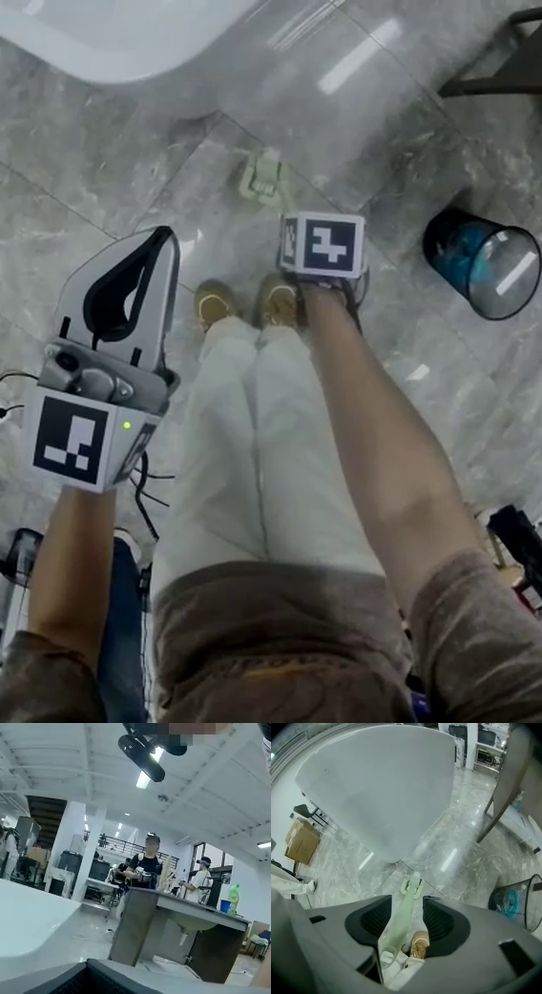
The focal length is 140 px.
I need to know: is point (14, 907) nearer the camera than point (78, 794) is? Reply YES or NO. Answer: YES
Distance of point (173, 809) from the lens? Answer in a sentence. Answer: The camera is 3.45 m from point (173, 809).
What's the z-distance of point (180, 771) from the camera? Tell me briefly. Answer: About 2.53 m.
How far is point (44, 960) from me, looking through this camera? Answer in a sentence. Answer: The depth is 0.22 m.
